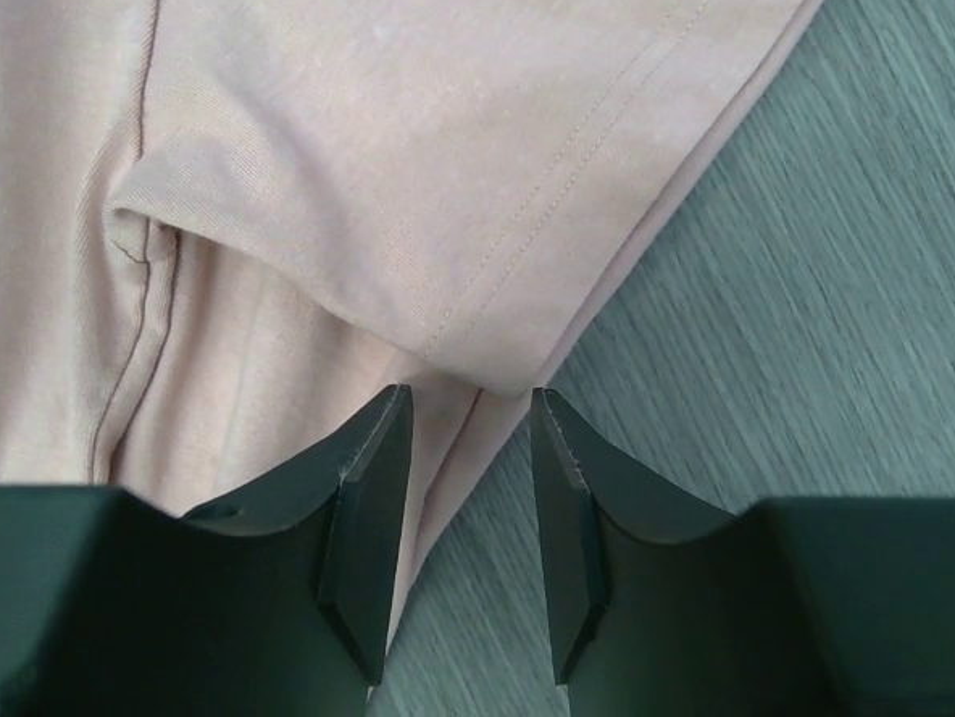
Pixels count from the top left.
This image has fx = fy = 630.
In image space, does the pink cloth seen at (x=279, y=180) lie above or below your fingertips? Above.
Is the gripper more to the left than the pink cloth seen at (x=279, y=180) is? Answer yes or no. No.
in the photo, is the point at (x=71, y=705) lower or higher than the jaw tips Lower.
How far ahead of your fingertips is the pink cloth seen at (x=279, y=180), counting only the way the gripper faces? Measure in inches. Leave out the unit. 1.6
